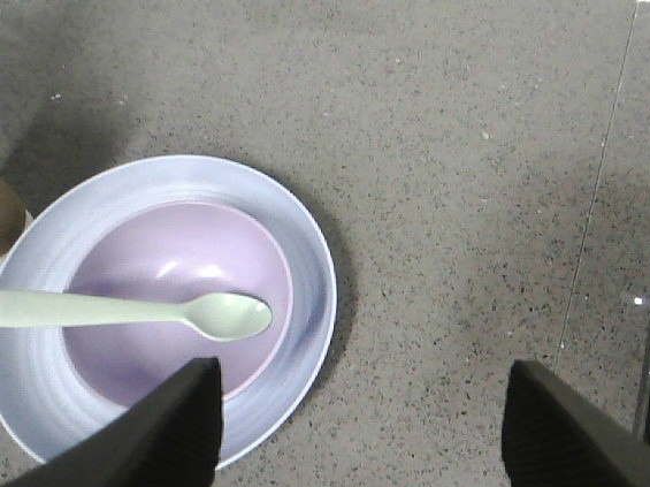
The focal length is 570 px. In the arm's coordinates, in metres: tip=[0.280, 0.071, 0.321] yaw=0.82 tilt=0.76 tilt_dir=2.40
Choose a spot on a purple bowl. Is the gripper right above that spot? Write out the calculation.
Purple bowl: at (182, 250)
Where the gripper would land: (361, 459)
Error right in the picture ~ -0.124 m
Error up in the picture ~ 0.131 m
Picture right, in the arm's axes = (cos(yaw), sin(yaw)) = (cos(0.82), sin(0.82)) = (0.682, 0.731)
Picture up, in the arm's axes = (-sin(yaw), cos(yaw)) = (-0.731, 0.682)
Move = error right * picture right + error up * picture up = -0.124 * (0.682, 0.731) + 0.131 * (-0.731, 0.682) = (-0.180, -0.001) m
Target = tip + move = (0.280, 0.071) + (-0.180, -0.001) = (0.100, 0.070) m
Length of the move = sqrt((-0.180)**2 + (-0.001)**2) = 0.180 m
Lined up (within 0.02 m)? 0.180 >= 0.02, so no
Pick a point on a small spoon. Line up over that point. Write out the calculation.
Small spoon: at (226, 317)
Where the gripper would land: (361, 459)
Error right in the picture ~ -0.089 m
Error up in the picture ~ 0.085 m
Picture right, in the arm's axes = (cos(yaw), sin(yaw)) = (cos(0.82), sin(0.82)) = (0.682, 0.731)
Picture up, in the arm's axes = (-sin(yaw), cos(yaw)) = (-0.731, 0.682)
Move = error right * picture right + error up * picture up = -0.089 * (0.682, 0.731) + 0.085 * (-0.731, 0.682) = (-0.123, -0.007) m
Target = tip + move = (0.280, 0.071) + (-0.123, -0.007) = (0.157, 0.064) m
Length of the move = sqrt((-0.123)**2 + (-0.007)**2) = 0.123 m
Lined up already (within 0.02 m)? 0.123 >= 0.02, so no
